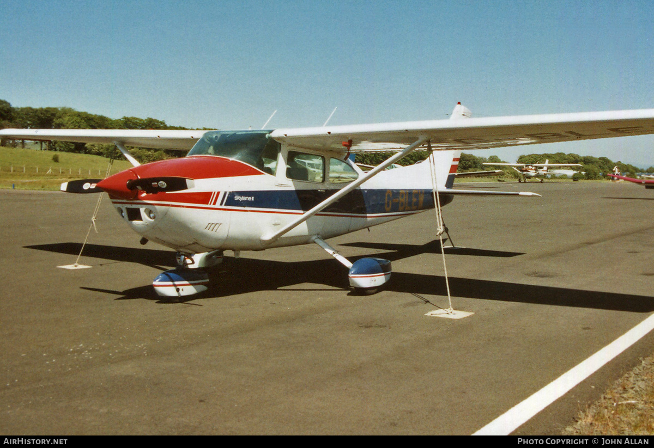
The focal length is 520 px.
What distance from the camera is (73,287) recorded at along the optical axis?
26.1ft

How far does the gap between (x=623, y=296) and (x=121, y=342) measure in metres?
6.71

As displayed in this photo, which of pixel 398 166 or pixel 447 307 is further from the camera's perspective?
pixel 398 166

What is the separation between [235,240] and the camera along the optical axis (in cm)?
734

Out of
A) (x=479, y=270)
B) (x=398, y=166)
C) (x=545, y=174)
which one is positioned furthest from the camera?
(x=545, y=174)

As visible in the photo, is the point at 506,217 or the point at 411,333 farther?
the point at 506,217

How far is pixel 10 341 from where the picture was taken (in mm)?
5328

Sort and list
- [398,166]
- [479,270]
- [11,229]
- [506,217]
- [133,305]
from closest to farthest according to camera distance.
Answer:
[133,305], [479,270], [398,166], [11,229], [506,217]

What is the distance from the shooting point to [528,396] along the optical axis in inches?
155

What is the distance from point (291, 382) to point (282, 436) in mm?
962

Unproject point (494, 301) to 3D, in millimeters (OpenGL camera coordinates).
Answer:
(2304, -1071, -7195)

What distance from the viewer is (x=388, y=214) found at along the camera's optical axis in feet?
33.3

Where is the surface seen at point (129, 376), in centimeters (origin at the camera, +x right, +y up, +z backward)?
(-165, -128, -437)

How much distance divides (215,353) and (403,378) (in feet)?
5.98

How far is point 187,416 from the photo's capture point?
3.61m

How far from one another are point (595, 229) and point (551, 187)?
40.6 meters

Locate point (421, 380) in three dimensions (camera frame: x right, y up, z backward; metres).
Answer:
(0.78, -1.29, -4.32)

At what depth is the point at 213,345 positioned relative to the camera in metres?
5.26

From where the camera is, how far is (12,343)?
527 centimetres

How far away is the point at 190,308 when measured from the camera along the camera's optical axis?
681cm

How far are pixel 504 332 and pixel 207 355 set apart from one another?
316cm

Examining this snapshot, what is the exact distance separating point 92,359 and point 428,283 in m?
5.28

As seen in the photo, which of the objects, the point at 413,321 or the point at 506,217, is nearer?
the point at 413,321
